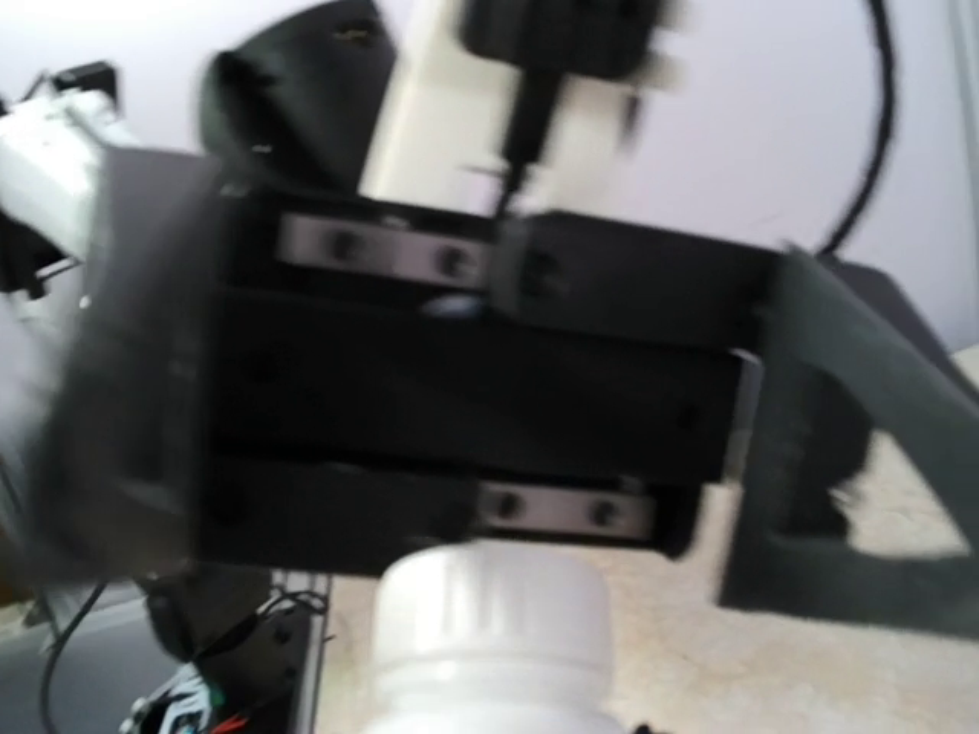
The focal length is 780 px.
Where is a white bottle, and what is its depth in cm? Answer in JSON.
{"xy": [494, 630], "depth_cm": 8.0}
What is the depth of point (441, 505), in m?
0.128
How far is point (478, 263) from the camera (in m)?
0.128
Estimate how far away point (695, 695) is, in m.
0.439
